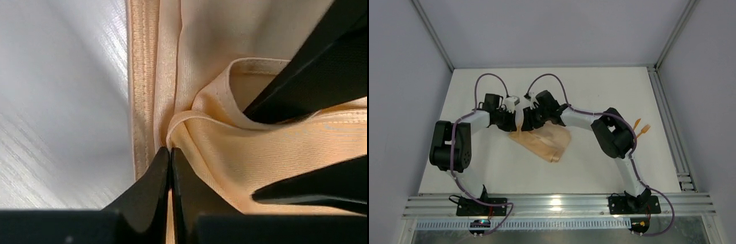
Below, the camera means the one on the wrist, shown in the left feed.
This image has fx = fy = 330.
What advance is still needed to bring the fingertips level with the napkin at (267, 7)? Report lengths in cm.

5.1 cm

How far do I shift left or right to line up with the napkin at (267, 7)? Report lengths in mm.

45 mm right

